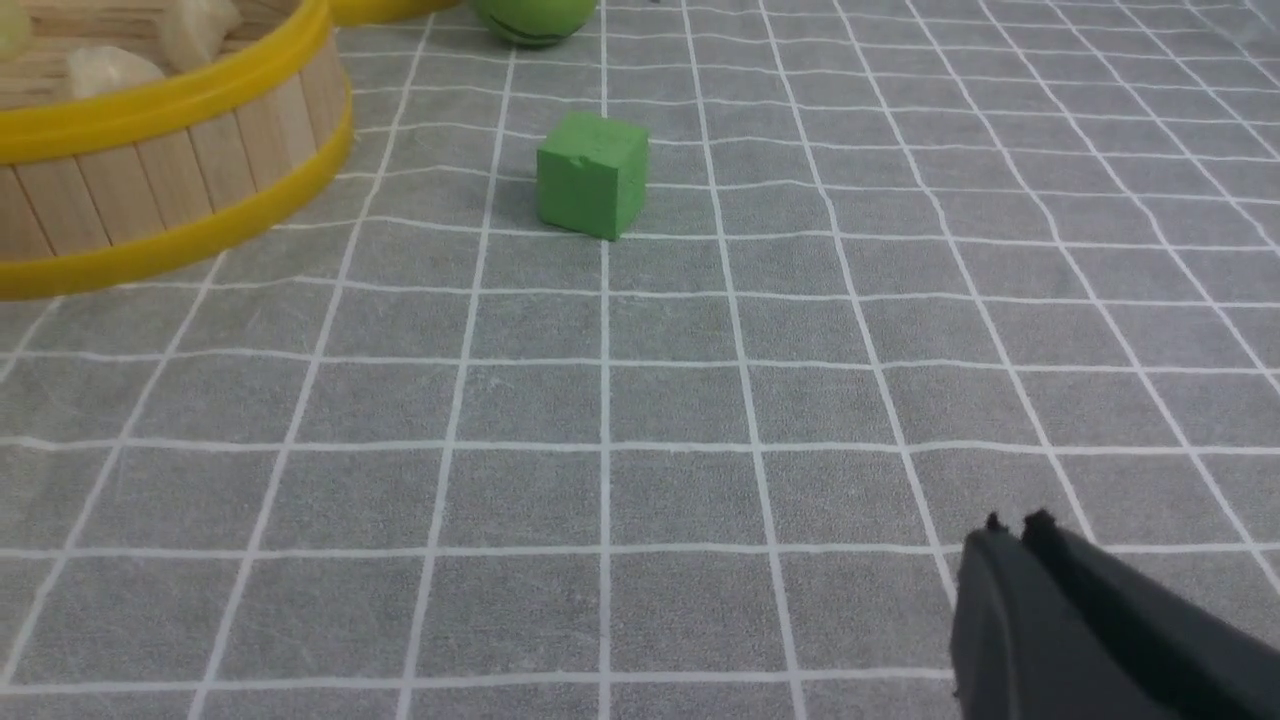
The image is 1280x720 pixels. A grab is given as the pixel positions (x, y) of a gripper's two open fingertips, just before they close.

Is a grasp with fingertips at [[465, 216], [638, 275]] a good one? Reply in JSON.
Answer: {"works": false, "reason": "misses"}

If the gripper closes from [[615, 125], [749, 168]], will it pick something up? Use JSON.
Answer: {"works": false, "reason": "misses"}

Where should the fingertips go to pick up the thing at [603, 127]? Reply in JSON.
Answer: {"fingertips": [[531, 179], [659, 212]]}

